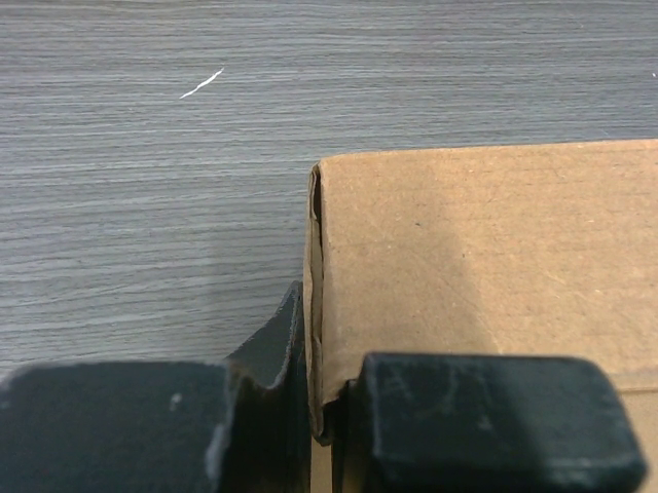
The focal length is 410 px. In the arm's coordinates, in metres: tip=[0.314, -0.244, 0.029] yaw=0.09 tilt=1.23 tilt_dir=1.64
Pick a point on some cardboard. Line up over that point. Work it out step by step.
Cardboard: at (515, 249)
Where the gripper would land: (320, 298)
Error right in the image: about 0.027 m
Error up in the image: about -0.011 m (measured in the arm's xy plane; from this camera angle, the point appears above the landing spot)
Image right, in the arm's axes = (cos(yaw), sin(yaw)) = (cos(0.09), sin(0.09)) = (0.996, 0.090)
Image up, in the arm's axes = (-sin(yaw), cos(yaw)) = (-0.090, 0.996)
Move = error right * image right + error up * image up = 0.027 * (0.996, 0.090) + (-0.011) * (-0.090, 0.996) = (0.028, -0.009) m
New position = tip + move = (0.314, -0.244) + (0.028, -0.009) = (0.342, -0.253) m
Distance to move = sqrt(0.028^2 + (-0.009)^2) = 0.029 m
Lined up before moving (within 0.02 m)? 0.029 >= 0.02, so no
